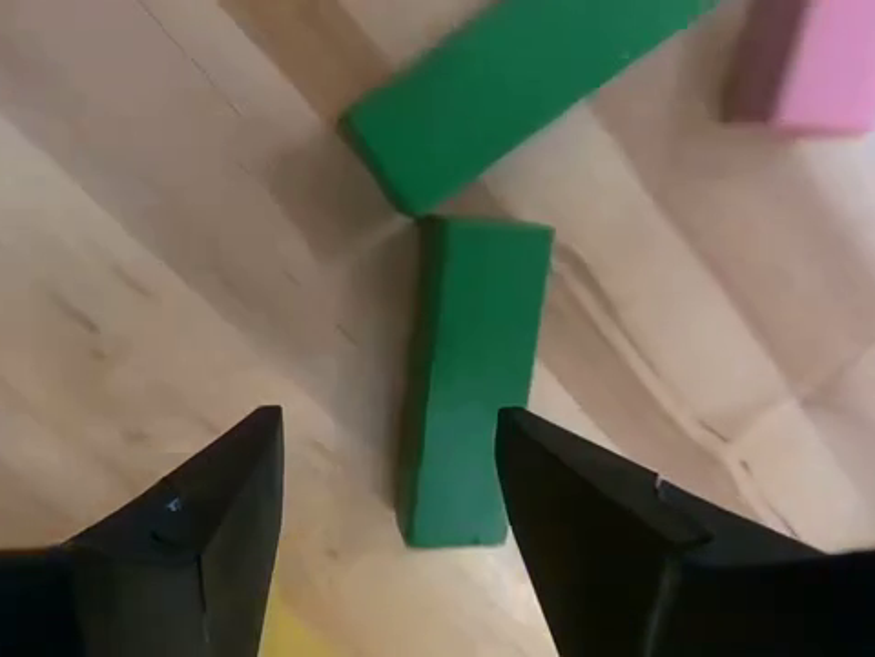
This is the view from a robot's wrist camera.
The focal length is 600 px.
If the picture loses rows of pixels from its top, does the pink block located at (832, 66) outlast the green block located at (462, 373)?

No

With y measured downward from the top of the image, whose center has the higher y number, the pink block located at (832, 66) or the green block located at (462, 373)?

The green block

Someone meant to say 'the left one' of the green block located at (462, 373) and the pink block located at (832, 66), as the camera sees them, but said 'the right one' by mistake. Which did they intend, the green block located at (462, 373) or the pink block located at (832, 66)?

The green block

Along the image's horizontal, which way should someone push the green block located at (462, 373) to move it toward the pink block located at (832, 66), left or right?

Right

